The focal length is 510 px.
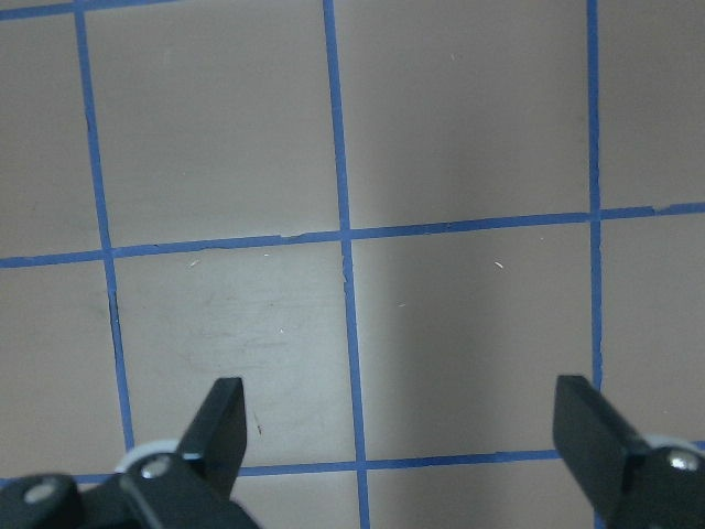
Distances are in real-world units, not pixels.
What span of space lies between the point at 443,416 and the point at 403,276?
0.482ft

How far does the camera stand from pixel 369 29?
19.39 inches

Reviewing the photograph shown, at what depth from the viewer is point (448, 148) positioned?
0.499 m

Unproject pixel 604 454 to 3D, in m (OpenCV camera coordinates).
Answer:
(0.055, 0.042, 0.113)

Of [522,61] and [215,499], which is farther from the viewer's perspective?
[522,61]

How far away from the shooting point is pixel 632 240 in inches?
19.82

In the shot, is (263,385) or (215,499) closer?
(215,499)

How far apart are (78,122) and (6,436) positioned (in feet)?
1.080

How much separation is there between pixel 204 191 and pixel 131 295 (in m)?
0.129

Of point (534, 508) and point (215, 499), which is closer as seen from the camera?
point (215, 499)

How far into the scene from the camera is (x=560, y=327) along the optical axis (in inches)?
20.01

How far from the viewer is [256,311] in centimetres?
51.2

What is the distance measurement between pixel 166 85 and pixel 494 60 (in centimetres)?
31.9

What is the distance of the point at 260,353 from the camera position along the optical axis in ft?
1.689

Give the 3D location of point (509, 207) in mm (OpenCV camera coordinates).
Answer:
(151, -58, 502)

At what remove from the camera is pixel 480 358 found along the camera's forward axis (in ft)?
1.676

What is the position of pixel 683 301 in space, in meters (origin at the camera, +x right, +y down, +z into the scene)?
(0.326, 0.035, 0.506)

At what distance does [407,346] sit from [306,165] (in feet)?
0.673

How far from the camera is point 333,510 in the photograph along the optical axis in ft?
1.719

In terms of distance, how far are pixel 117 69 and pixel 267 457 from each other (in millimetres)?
413

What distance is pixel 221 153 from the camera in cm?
50.3
